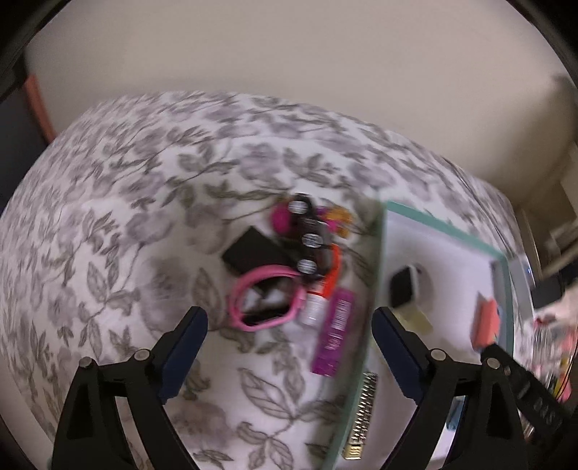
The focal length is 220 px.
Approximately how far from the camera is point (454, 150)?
1.107 feet

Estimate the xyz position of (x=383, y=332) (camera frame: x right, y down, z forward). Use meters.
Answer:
(0.044, 0.039, 0.090)

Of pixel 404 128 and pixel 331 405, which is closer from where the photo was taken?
pixel 331 405

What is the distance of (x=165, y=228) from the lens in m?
0.220

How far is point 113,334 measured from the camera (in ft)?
0.523

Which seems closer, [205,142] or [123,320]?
[123,320]

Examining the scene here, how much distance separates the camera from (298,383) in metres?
0.164

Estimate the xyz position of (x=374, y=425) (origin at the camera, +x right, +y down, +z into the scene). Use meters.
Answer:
(0.079, 0.162, 0.143)

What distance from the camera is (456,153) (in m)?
0.340

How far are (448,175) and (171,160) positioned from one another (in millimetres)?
472

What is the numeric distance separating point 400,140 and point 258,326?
0.395 meters

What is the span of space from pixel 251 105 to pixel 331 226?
308 mm

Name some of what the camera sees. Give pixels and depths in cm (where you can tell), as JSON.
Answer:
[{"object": "purple tube", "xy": [334, 333], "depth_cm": 17.6}, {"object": "pink band", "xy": [260, 300]}, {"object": "orange-capped tube", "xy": [325, 289], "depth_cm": 18.7}, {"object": "black flat box", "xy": [253, 255], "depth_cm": 18.4}, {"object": "black toy car", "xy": [311, 235], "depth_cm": 16.4}]

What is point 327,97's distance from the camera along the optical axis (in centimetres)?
35.5

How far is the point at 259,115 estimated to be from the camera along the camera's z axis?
333 millimetres

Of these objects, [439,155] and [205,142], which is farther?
[439,155]

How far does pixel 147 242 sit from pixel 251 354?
6.36 inches

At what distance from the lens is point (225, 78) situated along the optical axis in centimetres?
36.8
